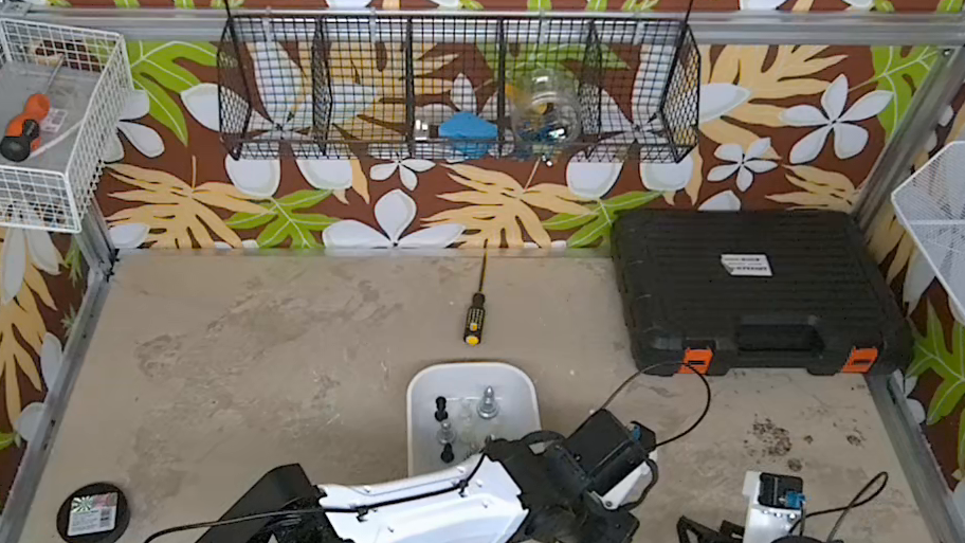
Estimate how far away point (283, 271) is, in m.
1.217
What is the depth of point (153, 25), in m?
0.925
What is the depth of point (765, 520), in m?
0.741
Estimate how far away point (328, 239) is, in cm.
126.6
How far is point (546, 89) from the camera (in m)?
0.942
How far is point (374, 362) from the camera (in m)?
1.104
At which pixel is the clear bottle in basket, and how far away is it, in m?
(545, 116), 0.987 m
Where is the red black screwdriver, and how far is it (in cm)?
(23, 131), 81.2 cm
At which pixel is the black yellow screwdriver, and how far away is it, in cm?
(474, 333), 111.1 cm
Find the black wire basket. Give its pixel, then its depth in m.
(571, 77), 0.992 m
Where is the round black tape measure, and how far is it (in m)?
(90, 514), 0.932 m
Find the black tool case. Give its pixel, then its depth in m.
(723, 292), 1.111 m
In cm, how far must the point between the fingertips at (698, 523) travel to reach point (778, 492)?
14.0
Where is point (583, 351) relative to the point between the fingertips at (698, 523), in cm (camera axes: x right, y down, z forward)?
-7.4, -18.0, 26.8
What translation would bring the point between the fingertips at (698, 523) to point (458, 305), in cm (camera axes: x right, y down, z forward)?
-25.2, -24.8, 32.5
